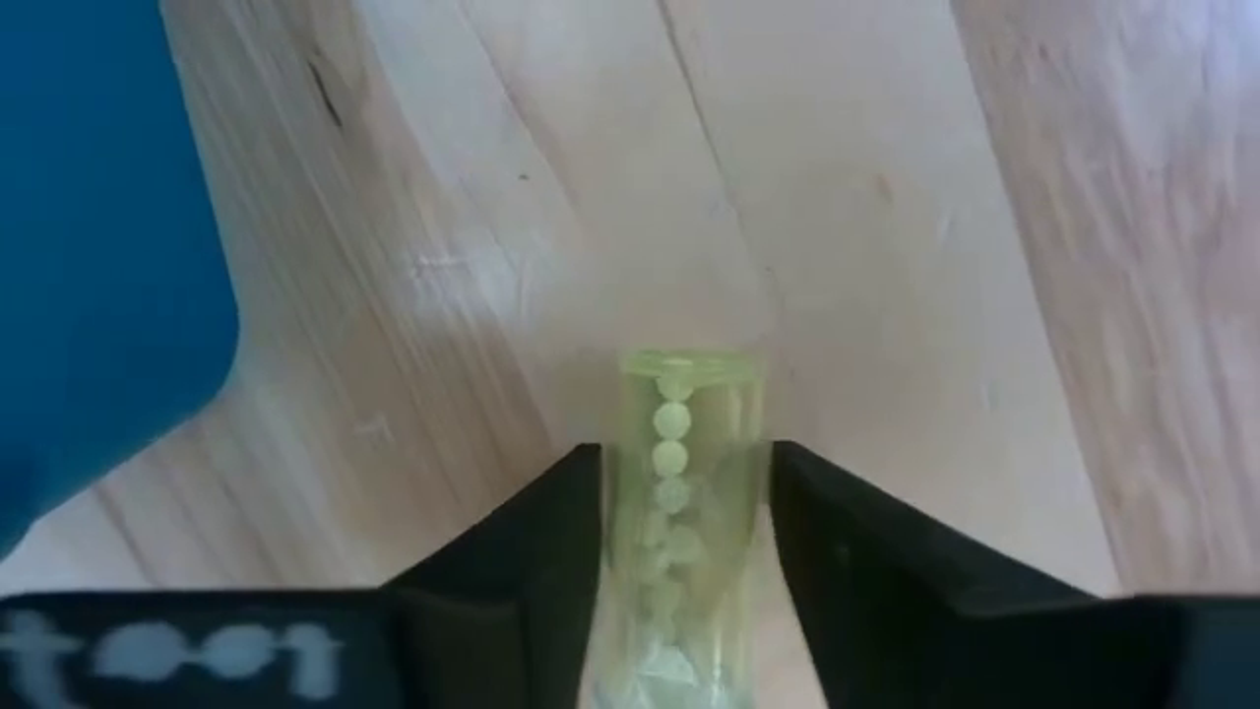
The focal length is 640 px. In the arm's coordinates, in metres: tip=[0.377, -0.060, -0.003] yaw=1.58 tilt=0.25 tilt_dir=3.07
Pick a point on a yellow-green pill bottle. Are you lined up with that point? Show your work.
Yellow-green pill bottle: pixel (678, 522)
Going straight down, the gripper lands at: (694, 472)
Error right in the image ≈ -0.003 m
Error up in the image ≈ -0.009 m
Image right, in the arm's axes = (cos(yaw), sin(yaw)) = (cos(1.58), sin(1.58)) = (-0.009, 1.000)
Image up, in the arm's axes = (-sin(yaw), cos(yaw)) = (-1.000, -0.009)
Move = error right × image right + error up × image up = -0.003 × (-0.009, 1.000) + (-0.009) × (-1.000, -0.009) = (0.009, -0.003) m
Goal = tip + move = (0.377, -0.060) + (0.009, -0.003) = (0.386, -0.063) m
Distance to move = √(0.009² + (-0.003)²) = 0.009 m
Lined up (within 0.02 m)? 0.009 < 0.02, so yes
